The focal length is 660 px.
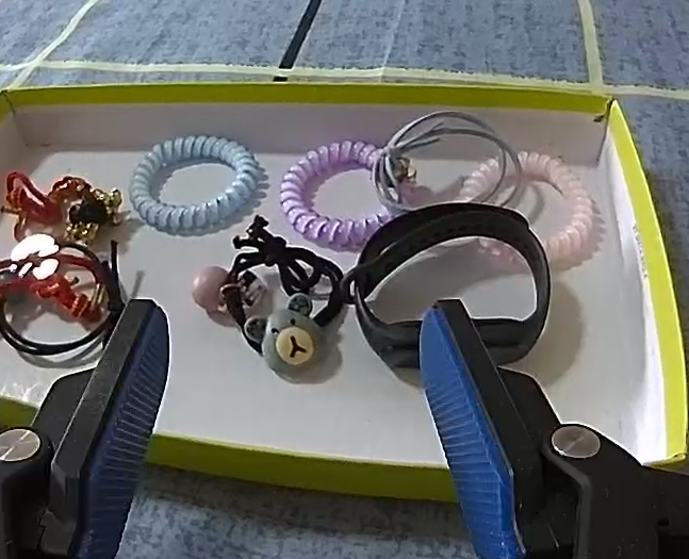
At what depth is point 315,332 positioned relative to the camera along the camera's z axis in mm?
207

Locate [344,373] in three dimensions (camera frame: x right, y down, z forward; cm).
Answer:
(0.0, 3.0, 20.8)

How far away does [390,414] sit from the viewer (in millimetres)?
198

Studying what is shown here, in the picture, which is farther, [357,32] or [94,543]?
[357,32]

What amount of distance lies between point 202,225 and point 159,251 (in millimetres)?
20

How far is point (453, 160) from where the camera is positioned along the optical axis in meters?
0.263

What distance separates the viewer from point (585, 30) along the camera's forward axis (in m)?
0.314

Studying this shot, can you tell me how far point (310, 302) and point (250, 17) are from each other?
0.211 meters

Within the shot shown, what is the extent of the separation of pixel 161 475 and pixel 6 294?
10.2cm

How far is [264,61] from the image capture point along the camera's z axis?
320mm

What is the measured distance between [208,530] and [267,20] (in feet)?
0.900

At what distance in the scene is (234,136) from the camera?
10.76 inches

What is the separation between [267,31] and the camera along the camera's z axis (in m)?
0.338

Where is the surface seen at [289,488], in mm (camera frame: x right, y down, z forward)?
(-15, 62, 187)

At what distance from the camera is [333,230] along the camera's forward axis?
235mm

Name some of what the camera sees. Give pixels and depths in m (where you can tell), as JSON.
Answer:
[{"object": "bear charm", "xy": [295, 345], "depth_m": 0.202}, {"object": "pink coil", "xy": [551, 212], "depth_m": 0.242}, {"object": "black band", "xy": [455, 281]}]

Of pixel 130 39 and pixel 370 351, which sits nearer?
pixel 370 351

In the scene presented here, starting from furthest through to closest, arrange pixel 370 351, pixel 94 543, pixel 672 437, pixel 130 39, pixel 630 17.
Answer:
1. pixel 130 39
2. pixel 630 17
3. pixel 370 351
4. pixel 672 437
5. pixel 94 543
